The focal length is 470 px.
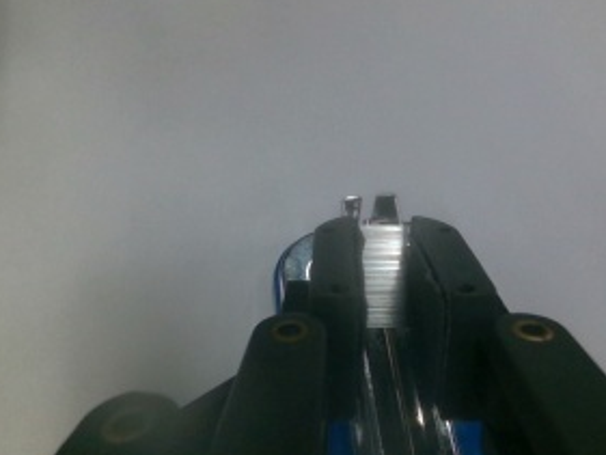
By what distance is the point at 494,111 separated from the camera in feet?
0.613

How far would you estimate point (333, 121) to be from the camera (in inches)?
7.41

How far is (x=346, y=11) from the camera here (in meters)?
0.220

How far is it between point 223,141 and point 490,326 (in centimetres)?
14.0

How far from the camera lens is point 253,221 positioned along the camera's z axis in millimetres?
169

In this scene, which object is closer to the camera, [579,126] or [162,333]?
[162,333]

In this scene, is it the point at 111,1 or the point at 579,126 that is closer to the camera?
the point at 579,126

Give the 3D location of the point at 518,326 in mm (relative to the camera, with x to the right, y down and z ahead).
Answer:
(32, 15, 66)

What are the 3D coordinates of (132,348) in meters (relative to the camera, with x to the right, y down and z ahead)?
(-0.053, 0.038, 0.150)

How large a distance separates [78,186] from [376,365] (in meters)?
0.140

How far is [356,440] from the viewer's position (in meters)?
0.088

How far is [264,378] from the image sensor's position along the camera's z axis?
6.0 cm

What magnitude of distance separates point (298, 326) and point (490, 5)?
0.211 metres

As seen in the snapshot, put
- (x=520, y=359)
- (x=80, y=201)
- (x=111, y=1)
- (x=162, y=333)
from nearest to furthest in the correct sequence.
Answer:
1. (x=520, y=359)
2. (x=162, y=333)
3. (x=80, y=201)
4. (x=111, y=1)

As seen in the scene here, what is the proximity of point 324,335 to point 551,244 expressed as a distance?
123mm

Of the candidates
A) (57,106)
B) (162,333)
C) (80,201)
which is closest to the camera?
(162,333)

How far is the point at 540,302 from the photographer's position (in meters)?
0.148

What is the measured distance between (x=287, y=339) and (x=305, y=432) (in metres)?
0.018

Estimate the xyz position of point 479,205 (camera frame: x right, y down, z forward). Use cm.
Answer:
(6.5, -0.8, 16.6)

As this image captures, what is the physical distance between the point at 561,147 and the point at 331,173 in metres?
0.092

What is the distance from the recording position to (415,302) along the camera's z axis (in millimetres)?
87

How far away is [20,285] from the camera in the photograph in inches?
6.42

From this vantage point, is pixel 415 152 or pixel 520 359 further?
pixel 415 152
